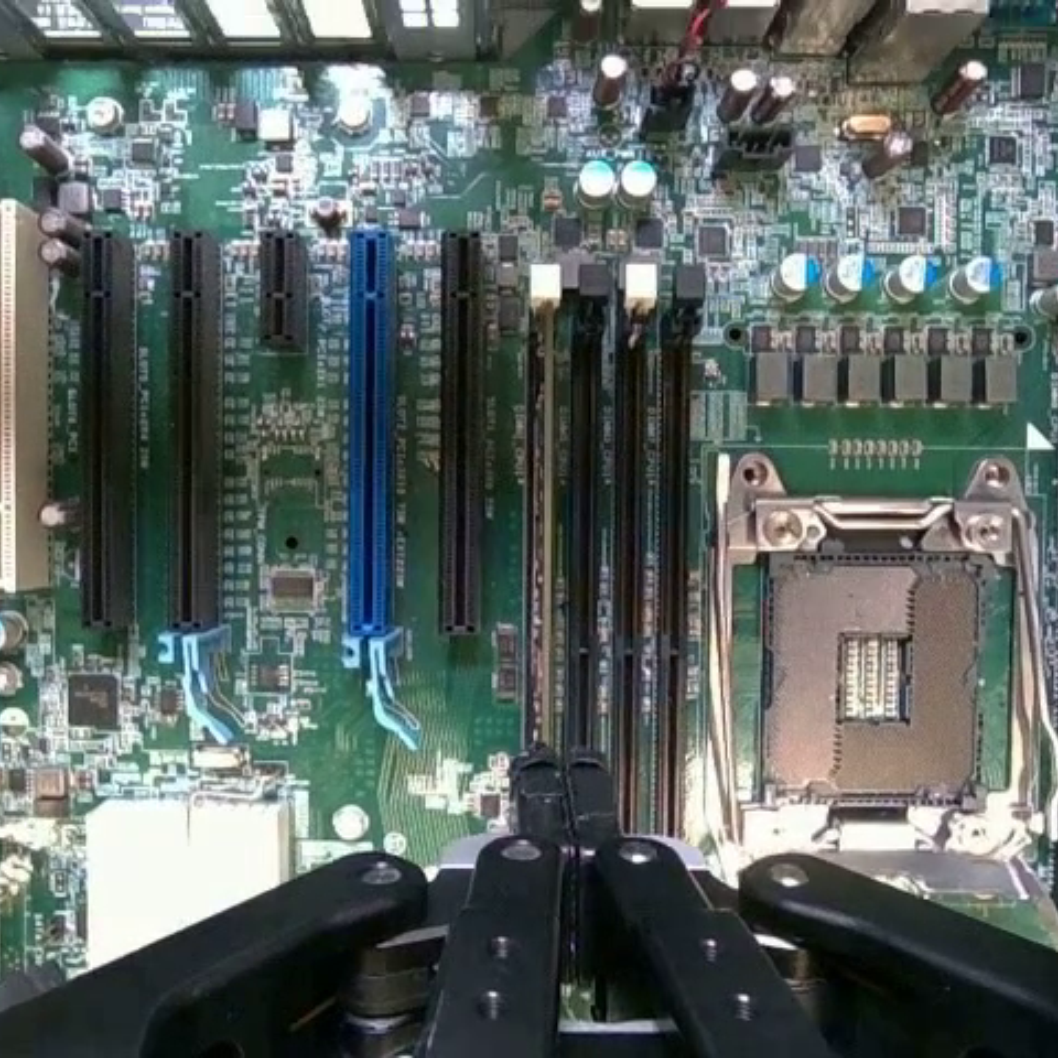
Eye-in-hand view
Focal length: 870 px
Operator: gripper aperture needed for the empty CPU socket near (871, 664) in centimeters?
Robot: 4.7 centimetres
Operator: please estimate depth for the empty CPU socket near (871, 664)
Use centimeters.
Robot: 19.9 centimetres
